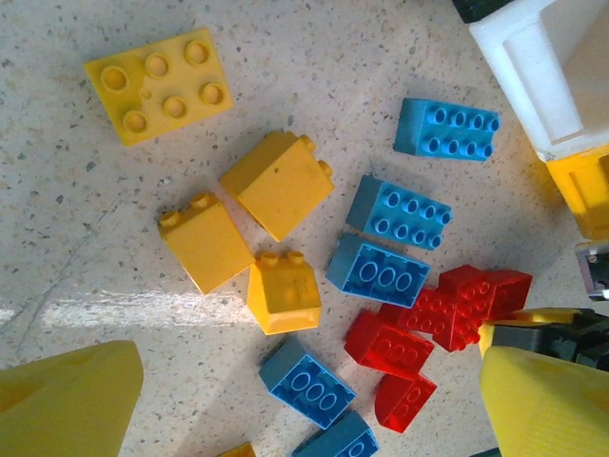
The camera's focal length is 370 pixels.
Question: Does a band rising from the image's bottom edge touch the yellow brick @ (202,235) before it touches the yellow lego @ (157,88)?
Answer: Yes.

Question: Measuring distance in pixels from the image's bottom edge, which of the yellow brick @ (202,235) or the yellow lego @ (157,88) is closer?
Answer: The yellow brick.

